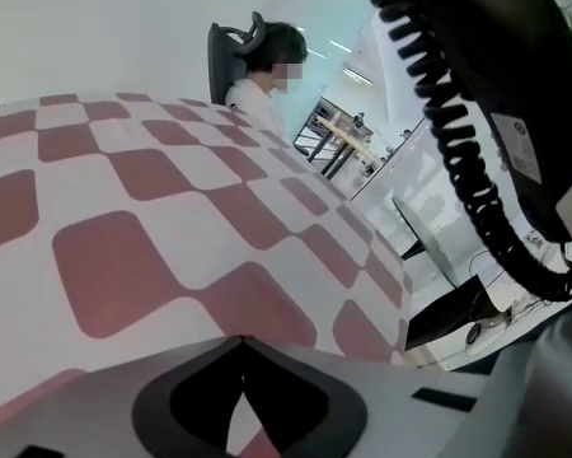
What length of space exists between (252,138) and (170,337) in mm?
383

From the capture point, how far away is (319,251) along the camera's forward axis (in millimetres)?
225

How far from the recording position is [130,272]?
0.296 feet

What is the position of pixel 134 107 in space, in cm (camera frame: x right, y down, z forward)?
(-23.4, -20.8, 22.4)

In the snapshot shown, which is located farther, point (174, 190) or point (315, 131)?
point (315, 131)

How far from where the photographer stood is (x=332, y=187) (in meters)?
0.426

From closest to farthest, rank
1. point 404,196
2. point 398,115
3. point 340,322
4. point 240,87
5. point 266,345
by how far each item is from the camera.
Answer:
point 266,345
point 340,322
point 240,87
point 404,196
point 398,115

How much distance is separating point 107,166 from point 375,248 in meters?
0.397

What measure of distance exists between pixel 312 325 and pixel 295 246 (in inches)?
3.28

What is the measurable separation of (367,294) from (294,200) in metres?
0.157

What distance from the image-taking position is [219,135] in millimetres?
300

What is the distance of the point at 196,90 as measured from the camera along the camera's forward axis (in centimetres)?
82.5

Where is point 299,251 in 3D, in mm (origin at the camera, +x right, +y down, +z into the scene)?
(14, 23, 203)

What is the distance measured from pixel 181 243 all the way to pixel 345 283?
175 mm

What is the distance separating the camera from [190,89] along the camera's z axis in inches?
31.17

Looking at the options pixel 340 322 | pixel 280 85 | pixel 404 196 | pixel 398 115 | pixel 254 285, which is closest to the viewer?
pixel 254 285

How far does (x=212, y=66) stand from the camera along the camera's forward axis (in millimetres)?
441

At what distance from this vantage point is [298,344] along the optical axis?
0.128m

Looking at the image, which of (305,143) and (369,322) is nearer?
(369,322)

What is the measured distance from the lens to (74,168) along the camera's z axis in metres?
0.103

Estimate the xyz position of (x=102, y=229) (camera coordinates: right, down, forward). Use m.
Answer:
(-0.123, -0.002, 0.093)

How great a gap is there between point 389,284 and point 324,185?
0.227m

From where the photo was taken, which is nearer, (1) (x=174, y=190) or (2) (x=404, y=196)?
(1) (x=174, y=190)
